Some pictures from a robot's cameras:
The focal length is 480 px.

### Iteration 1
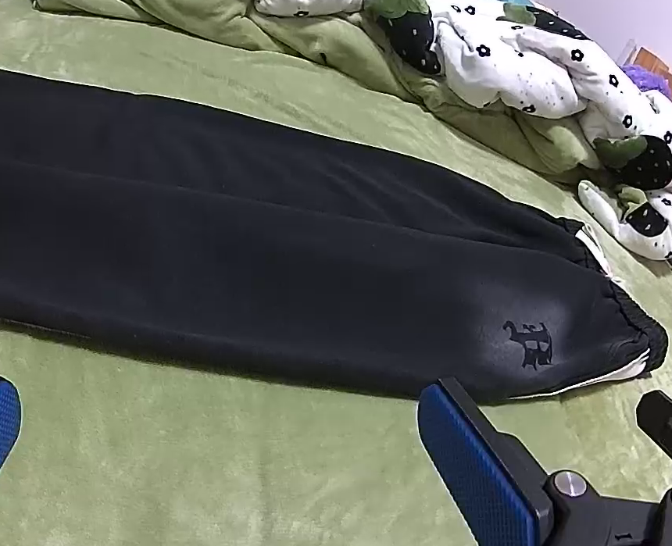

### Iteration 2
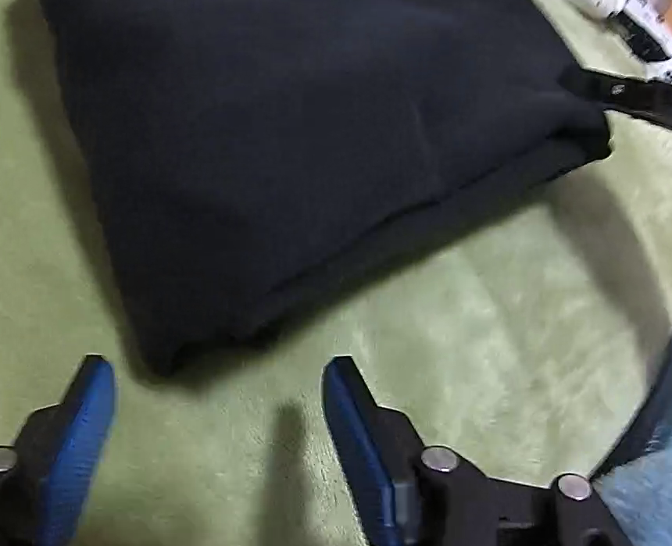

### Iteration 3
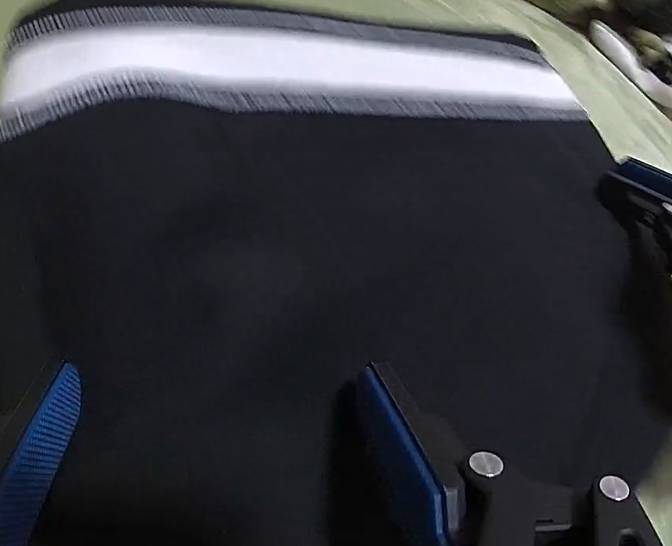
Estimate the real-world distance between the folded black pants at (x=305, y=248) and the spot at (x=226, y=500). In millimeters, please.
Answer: around 74 mm
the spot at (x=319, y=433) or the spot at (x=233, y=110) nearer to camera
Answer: the spot at (x=319, y=433)
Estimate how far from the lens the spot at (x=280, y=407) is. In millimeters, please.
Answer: around 114 mm
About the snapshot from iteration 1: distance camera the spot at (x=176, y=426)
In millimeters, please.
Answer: around 266 mm
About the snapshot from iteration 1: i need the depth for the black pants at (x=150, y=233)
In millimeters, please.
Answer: around 337 mm
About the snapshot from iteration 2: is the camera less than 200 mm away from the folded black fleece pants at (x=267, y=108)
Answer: yep
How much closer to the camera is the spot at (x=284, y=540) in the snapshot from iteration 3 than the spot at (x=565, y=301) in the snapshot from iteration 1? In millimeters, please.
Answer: 407 mm
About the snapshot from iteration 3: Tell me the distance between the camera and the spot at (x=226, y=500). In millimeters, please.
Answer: around 98 mm
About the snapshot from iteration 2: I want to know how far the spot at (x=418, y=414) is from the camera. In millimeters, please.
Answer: around 163 mm
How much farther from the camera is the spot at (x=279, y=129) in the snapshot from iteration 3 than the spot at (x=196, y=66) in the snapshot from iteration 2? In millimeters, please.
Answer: 30 mm
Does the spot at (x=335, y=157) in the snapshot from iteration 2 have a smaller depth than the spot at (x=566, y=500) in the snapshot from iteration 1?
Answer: nope
